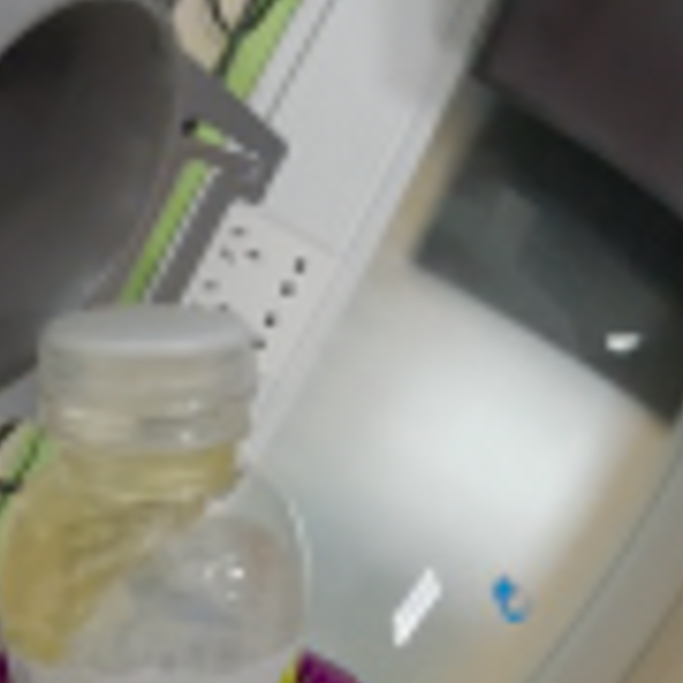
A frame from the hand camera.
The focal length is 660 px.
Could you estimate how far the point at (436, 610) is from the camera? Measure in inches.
17.1 in from the camera.
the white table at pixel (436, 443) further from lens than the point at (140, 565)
yes
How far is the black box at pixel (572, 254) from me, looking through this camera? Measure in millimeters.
I'd estimate 427 mm.
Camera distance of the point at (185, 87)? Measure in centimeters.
26.3 cm or so.
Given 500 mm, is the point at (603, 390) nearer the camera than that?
yes
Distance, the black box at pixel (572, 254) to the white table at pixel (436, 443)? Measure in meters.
My estimate is 0.156 m.
